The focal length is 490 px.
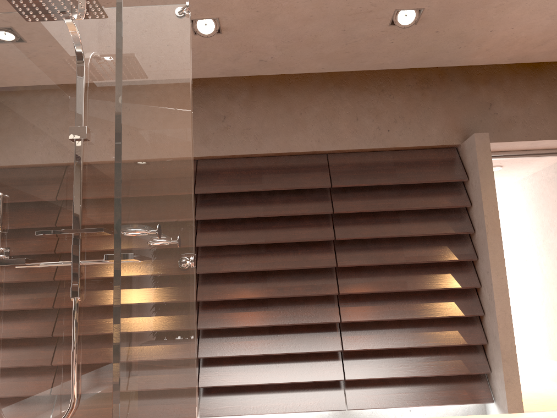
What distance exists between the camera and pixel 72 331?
5.94ft

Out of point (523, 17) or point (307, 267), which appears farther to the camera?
point (307, 267)

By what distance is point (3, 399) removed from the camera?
5.88ft

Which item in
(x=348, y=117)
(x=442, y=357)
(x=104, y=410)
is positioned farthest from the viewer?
(x=348, y=117)

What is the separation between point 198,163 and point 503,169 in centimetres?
240

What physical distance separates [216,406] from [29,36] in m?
2.46

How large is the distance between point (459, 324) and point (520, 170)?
1377 millimetres

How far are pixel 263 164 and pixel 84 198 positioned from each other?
186cm

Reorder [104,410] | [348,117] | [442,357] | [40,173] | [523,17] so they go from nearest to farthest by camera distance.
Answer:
[104,410], [40,173], [523,17], [442,357], [348,117]

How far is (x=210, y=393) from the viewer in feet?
10.9

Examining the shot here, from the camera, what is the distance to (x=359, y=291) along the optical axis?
11.0 ft

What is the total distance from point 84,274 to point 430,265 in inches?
96.0

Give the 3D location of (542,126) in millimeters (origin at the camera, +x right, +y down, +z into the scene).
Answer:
(1967, -612, 3637)

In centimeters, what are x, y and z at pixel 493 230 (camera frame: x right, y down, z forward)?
(143, 14, 325)

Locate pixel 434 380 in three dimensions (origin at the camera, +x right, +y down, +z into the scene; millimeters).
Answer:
(1062, 1173, 3329)

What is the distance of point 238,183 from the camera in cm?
352

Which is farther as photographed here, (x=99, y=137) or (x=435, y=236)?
(x=435, y=236)

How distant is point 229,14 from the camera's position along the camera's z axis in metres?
2.68

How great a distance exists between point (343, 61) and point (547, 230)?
208cm

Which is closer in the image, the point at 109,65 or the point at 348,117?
the point at 109,65

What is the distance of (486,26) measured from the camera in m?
2.94

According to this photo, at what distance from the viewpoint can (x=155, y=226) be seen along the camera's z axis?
4.24 ft

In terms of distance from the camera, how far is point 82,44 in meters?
1.98
